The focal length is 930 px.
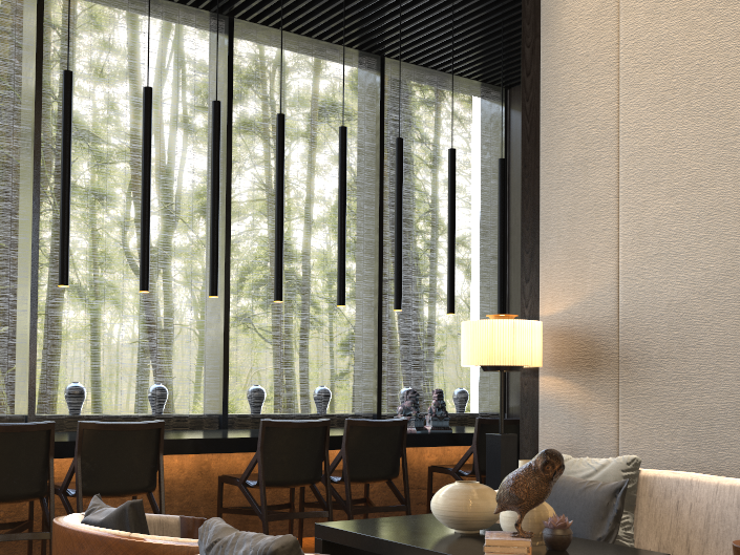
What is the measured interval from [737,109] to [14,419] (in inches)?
193

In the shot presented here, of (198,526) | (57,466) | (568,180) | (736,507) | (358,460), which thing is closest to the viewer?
(198,526)

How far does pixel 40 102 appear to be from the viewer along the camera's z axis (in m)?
6.56

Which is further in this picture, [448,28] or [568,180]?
[448,28]

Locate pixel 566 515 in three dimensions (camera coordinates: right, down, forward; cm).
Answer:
(75, 90, 350)

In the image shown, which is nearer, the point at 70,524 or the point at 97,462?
the point at 70,524

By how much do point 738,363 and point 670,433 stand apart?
42 cm

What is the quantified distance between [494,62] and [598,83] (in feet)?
14.0

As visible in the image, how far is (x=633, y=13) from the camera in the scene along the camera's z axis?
4283 mm

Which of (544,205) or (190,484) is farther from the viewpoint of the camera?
(190,484)

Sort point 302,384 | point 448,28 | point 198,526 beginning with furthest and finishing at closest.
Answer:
point 302,384 → point 448,28 → point 198,526

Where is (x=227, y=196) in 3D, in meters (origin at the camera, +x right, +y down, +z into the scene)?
(-1.12, -0.63, 7.36)

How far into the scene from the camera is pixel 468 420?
343 inches

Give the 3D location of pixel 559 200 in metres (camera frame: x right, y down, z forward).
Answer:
(0.90, -0.36, 4.53)

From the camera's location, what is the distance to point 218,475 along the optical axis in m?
5.42

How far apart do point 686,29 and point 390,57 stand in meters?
4.60

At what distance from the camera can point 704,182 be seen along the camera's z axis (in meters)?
3.90

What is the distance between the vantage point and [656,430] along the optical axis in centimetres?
396

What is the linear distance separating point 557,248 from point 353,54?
4337 millimetres

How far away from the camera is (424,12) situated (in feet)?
24.8

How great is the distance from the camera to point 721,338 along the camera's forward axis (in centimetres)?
376

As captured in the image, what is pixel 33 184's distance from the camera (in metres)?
6.46

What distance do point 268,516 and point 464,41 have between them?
470cm
